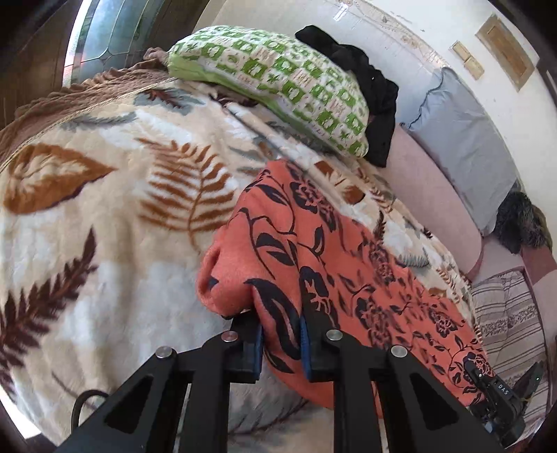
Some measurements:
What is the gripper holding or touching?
A patterned piece of cloth
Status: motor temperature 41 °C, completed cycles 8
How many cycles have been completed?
8 cycles have been completed.
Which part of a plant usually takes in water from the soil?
The roots
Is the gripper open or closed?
The gripper looks closed on what it is gripping.
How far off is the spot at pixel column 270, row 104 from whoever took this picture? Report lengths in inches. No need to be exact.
16 inches
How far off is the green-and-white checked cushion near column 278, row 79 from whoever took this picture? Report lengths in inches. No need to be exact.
13 inches
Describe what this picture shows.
A robot gripper is at a coral-red cloth with dark markings, over a cream leaf-print cover with cushions and dark fabric lying behind it.
